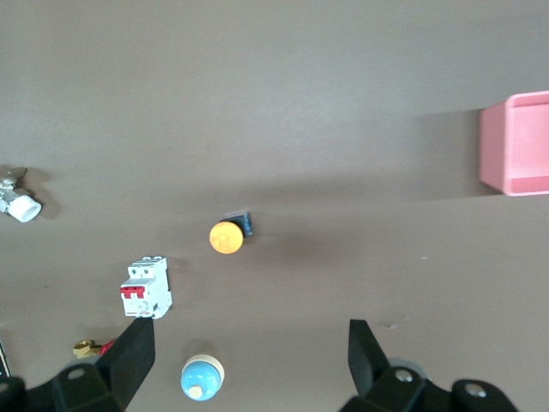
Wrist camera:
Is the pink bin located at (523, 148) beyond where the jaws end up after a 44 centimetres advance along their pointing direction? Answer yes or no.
no
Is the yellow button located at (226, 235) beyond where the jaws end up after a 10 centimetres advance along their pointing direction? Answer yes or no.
yes
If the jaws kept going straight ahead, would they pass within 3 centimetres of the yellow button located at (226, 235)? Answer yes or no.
no
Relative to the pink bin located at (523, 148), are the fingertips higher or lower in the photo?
lower
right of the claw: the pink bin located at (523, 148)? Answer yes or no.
yes
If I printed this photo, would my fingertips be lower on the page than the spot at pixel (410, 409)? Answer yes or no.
no
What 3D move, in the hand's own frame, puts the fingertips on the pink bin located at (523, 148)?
right 32.8 centimetres, up 10.5 centimetres, forward 26.5 centimetres
